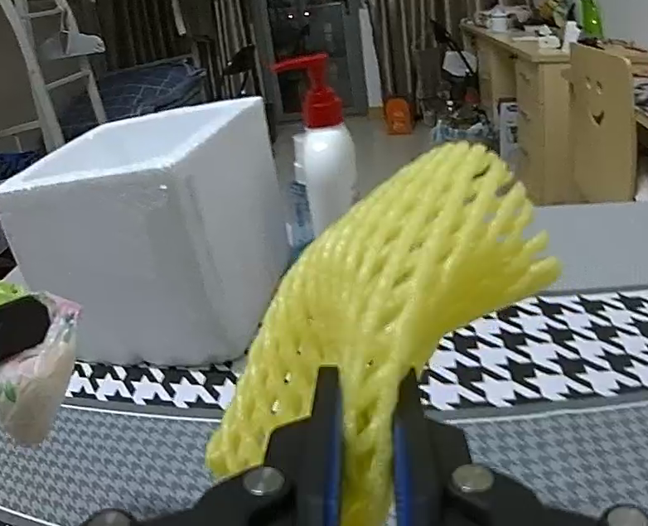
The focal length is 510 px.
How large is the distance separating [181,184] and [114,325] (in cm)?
13.9

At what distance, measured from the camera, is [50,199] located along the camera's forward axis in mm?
308

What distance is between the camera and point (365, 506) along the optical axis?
0.103 metres

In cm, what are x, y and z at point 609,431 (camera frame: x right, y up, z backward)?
(16.5, -10.1, -25.3)

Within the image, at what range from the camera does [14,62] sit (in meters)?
2.647

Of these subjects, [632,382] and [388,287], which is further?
[632,382]

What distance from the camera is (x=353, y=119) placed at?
381.9cm

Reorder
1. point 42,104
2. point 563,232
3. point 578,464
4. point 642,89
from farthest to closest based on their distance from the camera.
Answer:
point 42,104
point 642,89
point 563,232
point 578,464

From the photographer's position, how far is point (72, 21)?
1777 millimetres

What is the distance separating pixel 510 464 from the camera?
0.829 feet

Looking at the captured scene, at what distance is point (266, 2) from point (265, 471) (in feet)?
13.286

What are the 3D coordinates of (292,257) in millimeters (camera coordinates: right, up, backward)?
(-30, 5, -484)

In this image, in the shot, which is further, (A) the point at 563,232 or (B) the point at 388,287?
(A) the point at 563,232

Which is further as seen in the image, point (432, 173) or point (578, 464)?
point (578, 464)

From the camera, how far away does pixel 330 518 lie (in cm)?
7.5

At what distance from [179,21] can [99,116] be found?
1.477 m

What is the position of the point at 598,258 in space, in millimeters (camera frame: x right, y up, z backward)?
(246, 3, -410)

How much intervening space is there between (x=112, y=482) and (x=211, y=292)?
142mm

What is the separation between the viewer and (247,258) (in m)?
0.382

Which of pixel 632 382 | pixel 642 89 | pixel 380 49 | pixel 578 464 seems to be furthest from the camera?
pixel 380 49

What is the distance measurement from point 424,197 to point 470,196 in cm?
1.2

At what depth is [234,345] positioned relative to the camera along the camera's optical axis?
36.2 centimetres

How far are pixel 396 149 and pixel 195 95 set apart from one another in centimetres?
151.9
